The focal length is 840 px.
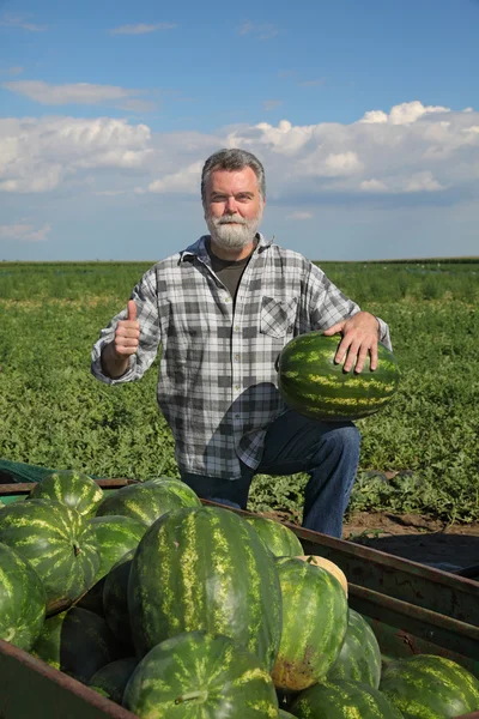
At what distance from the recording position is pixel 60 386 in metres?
11.1

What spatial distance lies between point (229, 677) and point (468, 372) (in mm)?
10812

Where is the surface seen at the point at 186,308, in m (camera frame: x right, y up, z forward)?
(-0.31, 0.29, 4.88)

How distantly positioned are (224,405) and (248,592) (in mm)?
2826

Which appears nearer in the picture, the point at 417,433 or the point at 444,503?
the point at 444,503

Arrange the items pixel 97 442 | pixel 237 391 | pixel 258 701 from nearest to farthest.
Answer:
pixel 258 701 < pixel 237 391 < pixel 97 442

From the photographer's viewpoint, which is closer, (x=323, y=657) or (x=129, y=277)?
(x=323, y=657)

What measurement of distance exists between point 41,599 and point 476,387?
8.99m

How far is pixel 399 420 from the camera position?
9.05 meters

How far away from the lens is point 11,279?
113 feet

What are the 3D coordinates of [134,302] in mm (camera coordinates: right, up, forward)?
(-557, 302, 4473)

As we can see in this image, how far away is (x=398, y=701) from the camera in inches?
92.0

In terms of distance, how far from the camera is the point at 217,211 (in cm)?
471

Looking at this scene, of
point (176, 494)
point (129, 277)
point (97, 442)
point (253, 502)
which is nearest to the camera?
point (176, 494)

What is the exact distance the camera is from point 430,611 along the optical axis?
2664mm

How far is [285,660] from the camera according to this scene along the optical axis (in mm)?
2166

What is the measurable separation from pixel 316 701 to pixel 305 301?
10.0ft

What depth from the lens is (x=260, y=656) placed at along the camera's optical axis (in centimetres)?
198

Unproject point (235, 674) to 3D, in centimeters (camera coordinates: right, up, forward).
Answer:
(-1, -66, 177)

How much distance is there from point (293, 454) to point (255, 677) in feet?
9.39

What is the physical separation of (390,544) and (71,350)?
9692mm

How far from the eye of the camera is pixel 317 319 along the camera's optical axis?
4.89 m

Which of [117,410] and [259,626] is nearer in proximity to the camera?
[259,626]
